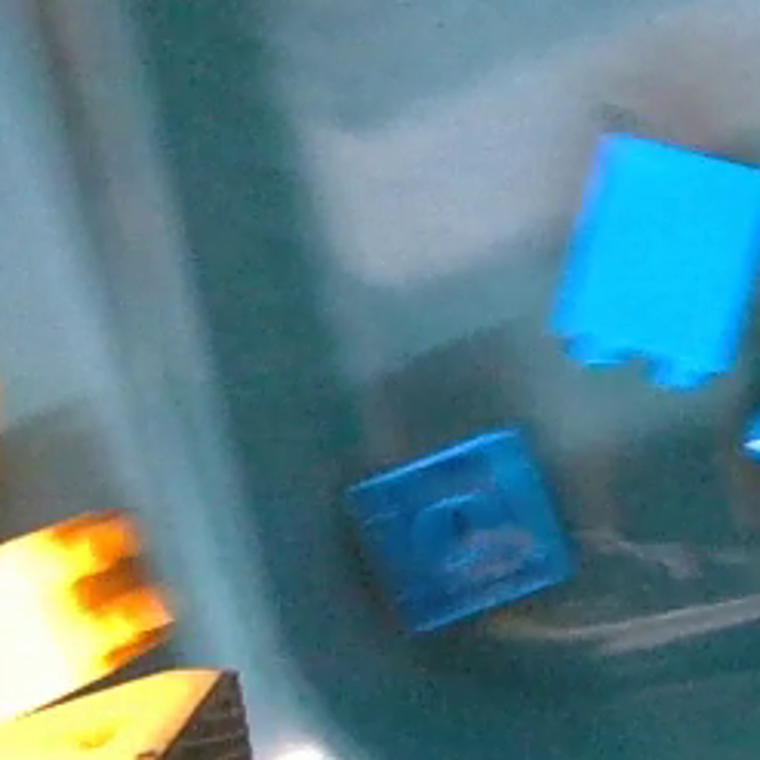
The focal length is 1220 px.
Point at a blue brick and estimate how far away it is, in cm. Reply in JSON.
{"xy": [460, 524], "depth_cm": 24.1}
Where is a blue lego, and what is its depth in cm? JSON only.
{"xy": [672, 229], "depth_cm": 22.8}
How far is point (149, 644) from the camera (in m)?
0.260
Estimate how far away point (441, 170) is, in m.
0.266
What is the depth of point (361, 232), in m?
0.266
